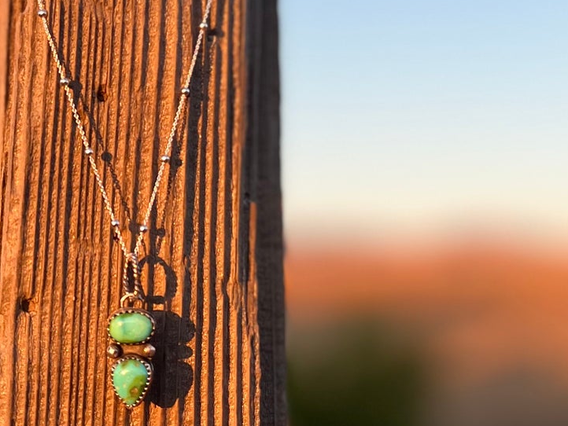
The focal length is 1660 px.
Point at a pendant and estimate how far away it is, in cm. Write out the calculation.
Position in the image: (131, 354)
Edges: (131, 307), (131, 407)
Apparent span = 407 - 307 = 100 px
Actual span ≈ 2.8 cm
Depth = focal length × actual span / apparent span = 1660 × 2.8 / 100 = 46.5 cm
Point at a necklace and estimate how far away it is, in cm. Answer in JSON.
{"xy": [133, 250], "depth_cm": 47.8}
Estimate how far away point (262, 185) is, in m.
0.508
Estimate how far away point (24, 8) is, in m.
0.500
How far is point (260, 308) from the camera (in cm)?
49.3
